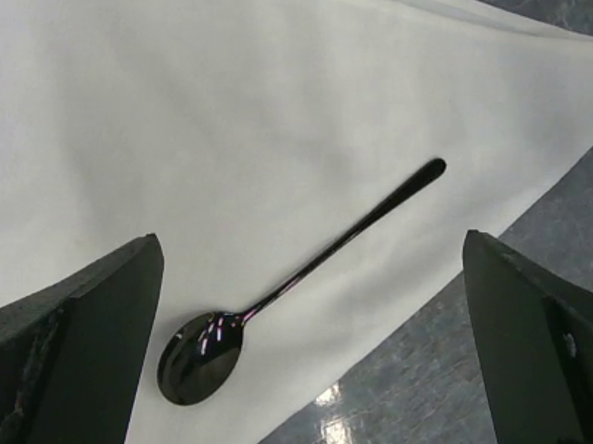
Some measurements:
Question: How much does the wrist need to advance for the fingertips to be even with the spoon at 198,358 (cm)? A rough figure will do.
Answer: 4 cm

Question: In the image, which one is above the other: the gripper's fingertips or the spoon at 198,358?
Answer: the gripper's fingertips

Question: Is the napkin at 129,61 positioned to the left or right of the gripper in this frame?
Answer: left

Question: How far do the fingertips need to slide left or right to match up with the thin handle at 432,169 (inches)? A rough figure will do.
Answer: 3 in right

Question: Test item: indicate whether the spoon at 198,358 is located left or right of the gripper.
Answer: left

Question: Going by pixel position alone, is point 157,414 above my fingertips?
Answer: no

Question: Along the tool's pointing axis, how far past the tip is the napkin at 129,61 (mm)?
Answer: 157 mm

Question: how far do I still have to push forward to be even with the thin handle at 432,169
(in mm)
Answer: 154 mm

